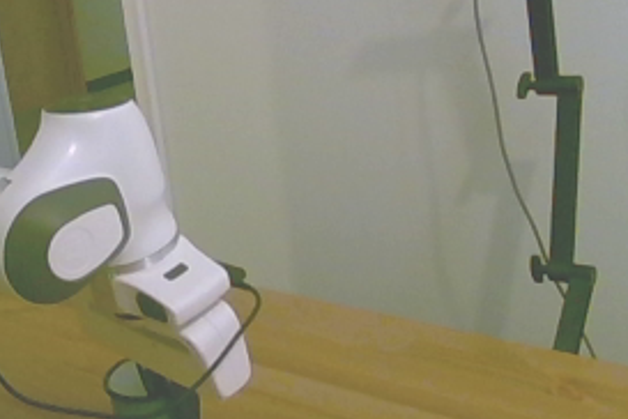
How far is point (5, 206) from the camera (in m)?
0.649
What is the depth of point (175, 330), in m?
0.719
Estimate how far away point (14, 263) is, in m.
0.636
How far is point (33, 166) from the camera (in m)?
0.671
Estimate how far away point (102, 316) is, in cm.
82.8
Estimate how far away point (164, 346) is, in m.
0.764
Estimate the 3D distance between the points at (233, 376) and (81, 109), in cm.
24.4
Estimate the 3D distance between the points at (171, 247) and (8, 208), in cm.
15.3
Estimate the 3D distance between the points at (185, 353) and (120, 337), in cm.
9.5
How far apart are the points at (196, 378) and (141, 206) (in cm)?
15.3
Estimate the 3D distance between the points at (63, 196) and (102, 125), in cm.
6.6
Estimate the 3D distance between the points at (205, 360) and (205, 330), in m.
0.023
